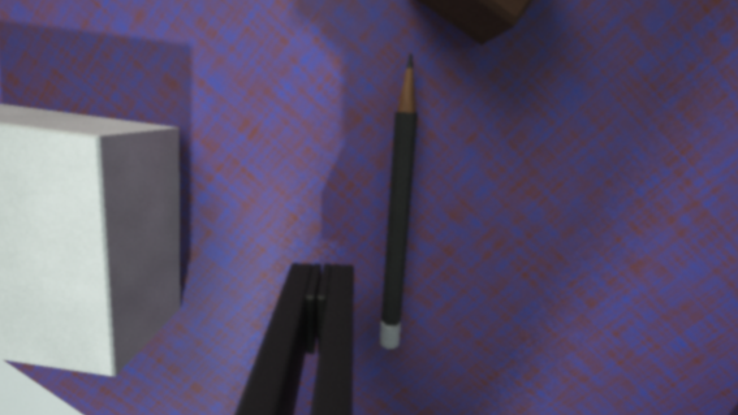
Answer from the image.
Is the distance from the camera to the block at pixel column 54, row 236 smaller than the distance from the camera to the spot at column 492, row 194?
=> Yes.
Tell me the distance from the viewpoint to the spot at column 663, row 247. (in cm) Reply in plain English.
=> It's 12.3 cm away.
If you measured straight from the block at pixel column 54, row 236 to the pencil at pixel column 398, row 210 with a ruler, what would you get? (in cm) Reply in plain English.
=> Straight line: 9.5 cm.
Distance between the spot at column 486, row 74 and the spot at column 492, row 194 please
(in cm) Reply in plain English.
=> Somewhere around 3.8 cm.
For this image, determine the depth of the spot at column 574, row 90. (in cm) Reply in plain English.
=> The spot at column 574, row 90 sits about 10.9 cm away.
